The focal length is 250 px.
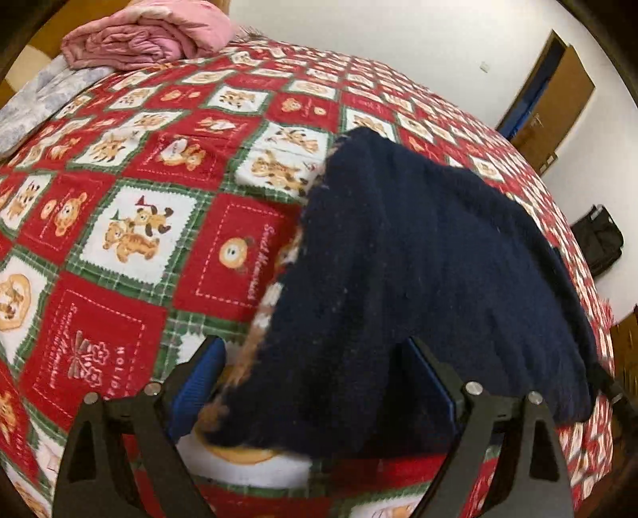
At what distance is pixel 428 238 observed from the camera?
148mm

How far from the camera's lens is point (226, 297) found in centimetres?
12.6

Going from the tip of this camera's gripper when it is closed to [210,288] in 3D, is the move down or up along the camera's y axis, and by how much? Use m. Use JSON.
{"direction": "up", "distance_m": 0.026}

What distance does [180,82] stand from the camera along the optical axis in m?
0.272

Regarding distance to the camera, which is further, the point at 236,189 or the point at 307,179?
the point at 307,179

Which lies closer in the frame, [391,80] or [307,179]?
[307,179]

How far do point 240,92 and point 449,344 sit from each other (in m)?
0.390

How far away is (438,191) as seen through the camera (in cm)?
18.6

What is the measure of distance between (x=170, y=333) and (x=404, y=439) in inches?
5.11

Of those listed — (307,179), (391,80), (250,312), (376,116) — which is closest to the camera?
(250,312)

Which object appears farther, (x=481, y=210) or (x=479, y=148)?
(x=479, y=148)

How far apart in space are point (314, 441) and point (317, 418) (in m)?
0.013

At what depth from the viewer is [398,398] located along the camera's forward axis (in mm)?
100

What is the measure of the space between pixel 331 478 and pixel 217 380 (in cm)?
7.5

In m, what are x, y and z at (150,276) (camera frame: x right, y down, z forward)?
(-0.093, 0.003, 0.118)

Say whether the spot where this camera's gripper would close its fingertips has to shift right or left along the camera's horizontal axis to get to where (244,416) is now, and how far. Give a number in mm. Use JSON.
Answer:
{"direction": "left", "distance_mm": 27}

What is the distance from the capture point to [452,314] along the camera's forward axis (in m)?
0.130

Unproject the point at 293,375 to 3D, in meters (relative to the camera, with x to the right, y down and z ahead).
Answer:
(-0.007, 0.042, 0.091)

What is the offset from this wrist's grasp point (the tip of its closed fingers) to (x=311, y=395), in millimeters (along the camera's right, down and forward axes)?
(0, 16, -39)

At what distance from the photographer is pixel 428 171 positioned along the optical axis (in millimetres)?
188

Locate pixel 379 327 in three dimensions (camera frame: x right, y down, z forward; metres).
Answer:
(0.032, 0.026, 0.109)

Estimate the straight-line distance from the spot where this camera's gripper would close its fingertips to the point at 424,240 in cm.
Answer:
9.3

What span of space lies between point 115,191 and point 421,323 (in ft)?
0.769

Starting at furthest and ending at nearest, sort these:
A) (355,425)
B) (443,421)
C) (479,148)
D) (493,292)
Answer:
(479,148), (493,292), (355,425), (443,421)

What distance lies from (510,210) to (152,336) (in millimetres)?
360

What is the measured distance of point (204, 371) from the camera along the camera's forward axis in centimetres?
8.5

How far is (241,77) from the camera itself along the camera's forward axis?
0.310 meters
